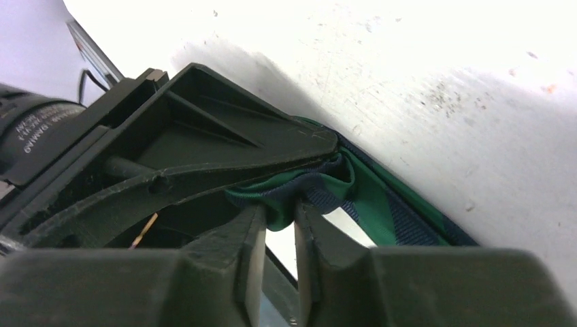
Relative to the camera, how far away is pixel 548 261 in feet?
0.313

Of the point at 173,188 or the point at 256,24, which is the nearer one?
the point at 173,188

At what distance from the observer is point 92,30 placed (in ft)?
1.548

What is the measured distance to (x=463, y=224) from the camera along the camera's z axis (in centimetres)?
11.4

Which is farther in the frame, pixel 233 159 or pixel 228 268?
pixel 233 159

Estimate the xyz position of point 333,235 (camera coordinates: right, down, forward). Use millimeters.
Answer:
(14, 22, 89)

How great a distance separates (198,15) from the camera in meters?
0.191

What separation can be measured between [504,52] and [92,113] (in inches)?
5.73

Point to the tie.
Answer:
(387, 204)

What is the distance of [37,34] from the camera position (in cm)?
59.1

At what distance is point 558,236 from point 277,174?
99 mm

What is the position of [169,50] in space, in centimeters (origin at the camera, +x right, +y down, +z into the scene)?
(-10.4, -10.0, 26.0)

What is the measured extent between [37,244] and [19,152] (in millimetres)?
60

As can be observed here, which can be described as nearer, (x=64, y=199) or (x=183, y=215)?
(x=64, y=199)

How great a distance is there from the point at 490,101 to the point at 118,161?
125 millimetres

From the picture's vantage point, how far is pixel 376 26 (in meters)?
0.102

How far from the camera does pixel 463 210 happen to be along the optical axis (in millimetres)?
111

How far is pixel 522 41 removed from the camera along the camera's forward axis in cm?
7.4
